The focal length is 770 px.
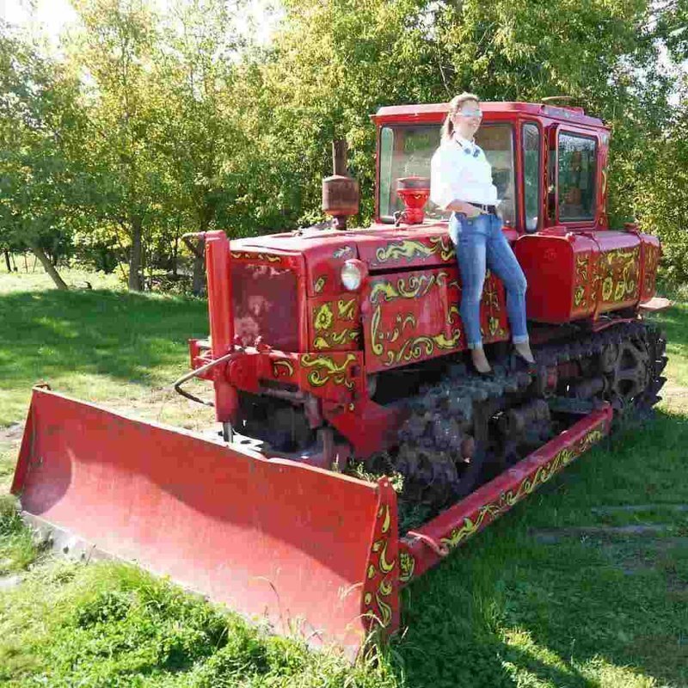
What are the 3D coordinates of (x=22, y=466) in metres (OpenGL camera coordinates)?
(-2.02, -0.77, -4.82)

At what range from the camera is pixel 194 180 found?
17.5m

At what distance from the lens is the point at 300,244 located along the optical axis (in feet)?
14.1

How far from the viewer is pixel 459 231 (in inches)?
187

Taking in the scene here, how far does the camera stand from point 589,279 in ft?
18.0

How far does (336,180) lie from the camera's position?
4.81 metres

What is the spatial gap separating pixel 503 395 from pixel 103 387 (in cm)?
489

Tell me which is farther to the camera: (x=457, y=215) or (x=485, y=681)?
(x=457, y=215)

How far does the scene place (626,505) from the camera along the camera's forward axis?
5195 mm

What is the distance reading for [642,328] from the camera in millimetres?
7109

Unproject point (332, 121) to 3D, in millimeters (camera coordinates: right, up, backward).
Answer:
(-214, 4102, -14141)

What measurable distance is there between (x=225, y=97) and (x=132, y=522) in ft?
50.9

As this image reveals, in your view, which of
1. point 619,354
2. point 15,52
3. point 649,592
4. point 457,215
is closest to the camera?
point 649,592

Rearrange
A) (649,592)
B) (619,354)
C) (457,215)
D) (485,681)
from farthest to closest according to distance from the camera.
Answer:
(619,354) → (457,215) → (649,592) → (485,681)

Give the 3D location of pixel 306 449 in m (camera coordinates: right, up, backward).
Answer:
(-0.23, -0.65, -4.74)

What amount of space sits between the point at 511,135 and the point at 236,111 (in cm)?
1371

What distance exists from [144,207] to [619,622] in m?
15.5

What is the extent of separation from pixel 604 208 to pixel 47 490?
4.94m

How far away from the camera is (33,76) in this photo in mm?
16219

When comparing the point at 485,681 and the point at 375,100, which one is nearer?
the point at 485,681

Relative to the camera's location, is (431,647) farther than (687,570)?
No

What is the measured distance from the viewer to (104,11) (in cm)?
1730

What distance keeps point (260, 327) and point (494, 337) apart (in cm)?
166
